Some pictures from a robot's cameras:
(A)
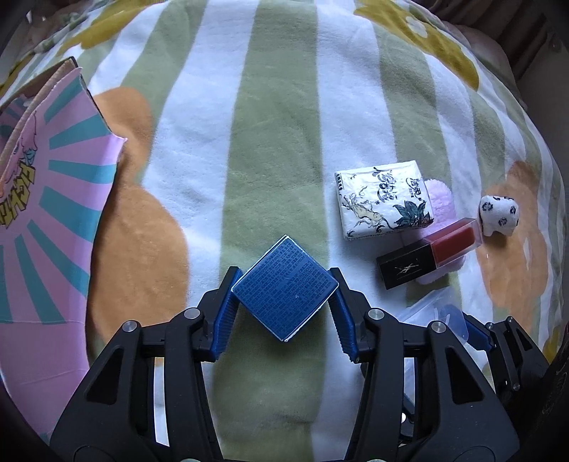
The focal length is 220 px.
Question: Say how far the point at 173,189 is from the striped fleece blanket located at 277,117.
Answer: 3.5 inches.

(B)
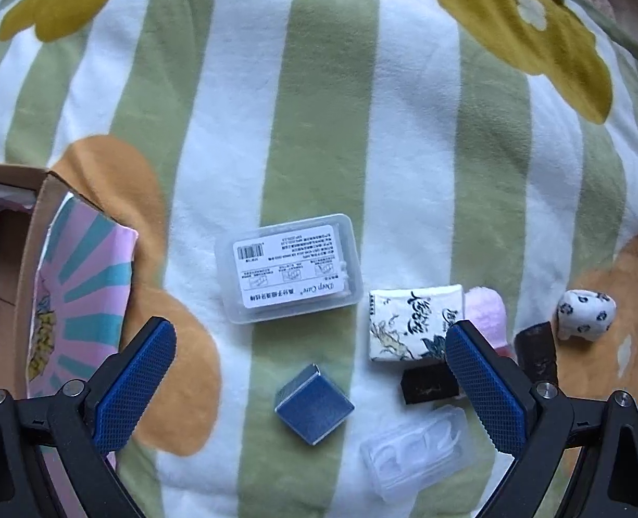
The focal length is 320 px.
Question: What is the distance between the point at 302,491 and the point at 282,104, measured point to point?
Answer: 11.9 inches.

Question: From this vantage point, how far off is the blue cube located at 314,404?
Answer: 7.9 inches.

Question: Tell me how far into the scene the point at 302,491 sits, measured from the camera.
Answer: 8.1 inches.

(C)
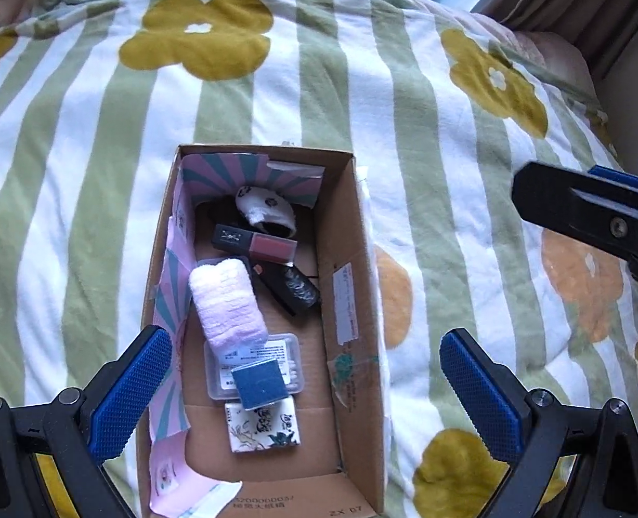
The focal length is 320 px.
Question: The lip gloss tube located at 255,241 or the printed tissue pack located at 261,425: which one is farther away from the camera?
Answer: The lip gloss tube.

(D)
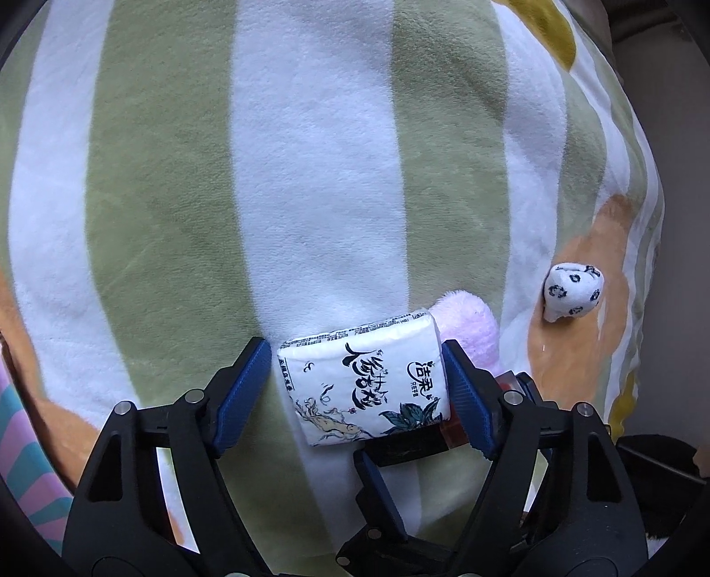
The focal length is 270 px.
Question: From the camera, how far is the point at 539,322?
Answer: 6.4 inches.

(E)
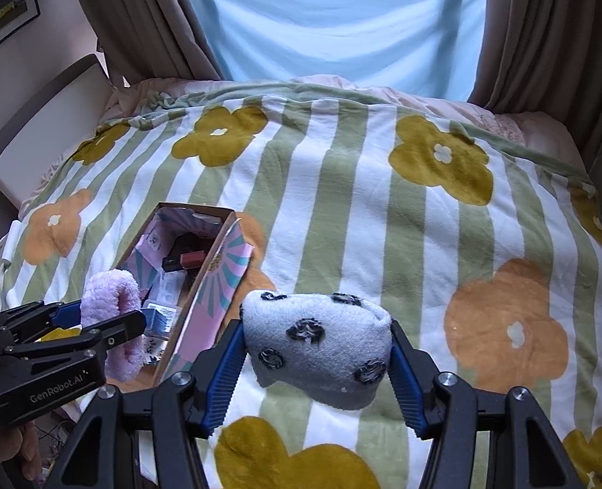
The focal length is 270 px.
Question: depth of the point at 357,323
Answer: 3.9 inches.

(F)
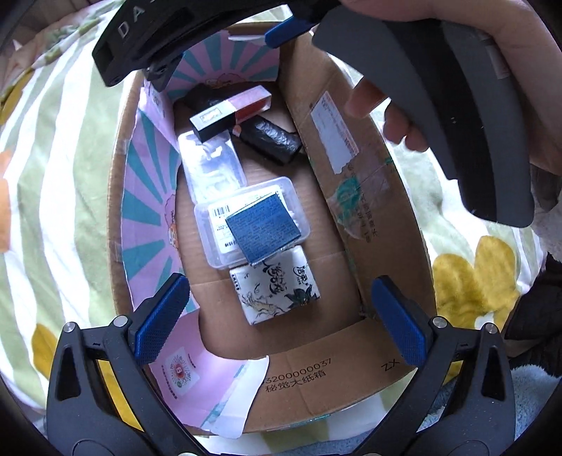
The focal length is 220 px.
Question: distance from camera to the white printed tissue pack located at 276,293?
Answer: 7.7 inches.

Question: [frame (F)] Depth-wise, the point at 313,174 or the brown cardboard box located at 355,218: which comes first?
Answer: The brown cardboard box located at 355,218.

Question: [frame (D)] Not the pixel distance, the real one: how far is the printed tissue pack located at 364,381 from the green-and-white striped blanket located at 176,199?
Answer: 3.9 inches.

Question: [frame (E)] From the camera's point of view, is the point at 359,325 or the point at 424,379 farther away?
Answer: The point at 359,325.

